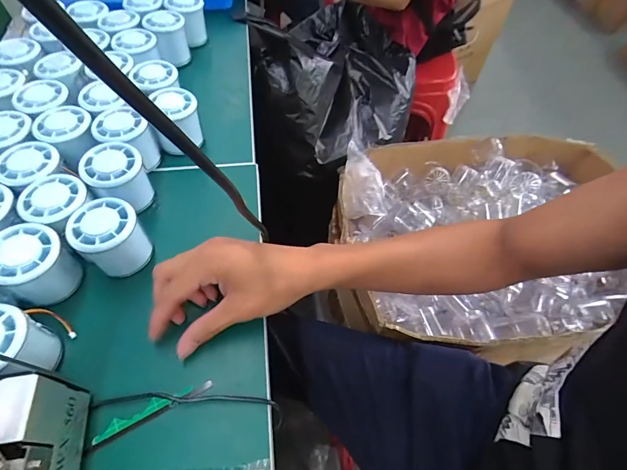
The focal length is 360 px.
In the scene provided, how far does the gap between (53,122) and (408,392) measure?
53.8 centimetres

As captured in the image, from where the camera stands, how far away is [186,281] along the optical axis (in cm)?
29.1

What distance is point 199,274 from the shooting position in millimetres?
289

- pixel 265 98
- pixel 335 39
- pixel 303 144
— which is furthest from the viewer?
pixel 335 39

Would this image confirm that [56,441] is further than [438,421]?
No

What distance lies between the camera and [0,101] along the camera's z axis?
40.1 cm

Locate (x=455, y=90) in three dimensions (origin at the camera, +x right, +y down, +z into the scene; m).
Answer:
(0.413, -0.420, 1.035)

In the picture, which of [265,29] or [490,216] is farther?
[490,216]

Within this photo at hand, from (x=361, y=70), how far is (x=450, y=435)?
0.739 metres

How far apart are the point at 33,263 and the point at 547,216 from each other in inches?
17.82

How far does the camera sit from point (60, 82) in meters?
0.419

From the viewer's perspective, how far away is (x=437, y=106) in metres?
1.055

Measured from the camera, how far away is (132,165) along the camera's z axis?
358mm

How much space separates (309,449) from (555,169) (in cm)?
88.9

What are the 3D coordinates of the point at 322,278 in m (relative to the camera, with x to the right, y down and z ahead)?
(0.008, 0.038, 0.314)

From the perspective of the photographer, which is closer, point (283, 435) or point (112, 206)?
point (112, 206)

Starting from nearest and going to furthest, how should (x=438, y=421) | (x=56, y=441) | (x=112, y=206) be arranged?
(x=56, y=441), (x=112, y=206), (x=438, y=421)

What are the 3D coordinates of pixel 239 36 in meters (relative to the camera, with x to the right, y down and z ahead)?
(-0.122, -0.329, 0.590)

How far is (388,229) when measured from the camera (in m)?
0.775

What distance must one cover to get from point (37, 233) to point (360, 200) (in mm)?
505

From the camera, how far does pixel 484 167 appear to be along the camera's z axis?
0.786 meters

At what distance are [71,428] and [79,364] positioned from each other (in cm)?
6.1

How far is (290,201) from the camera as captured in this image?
787mm
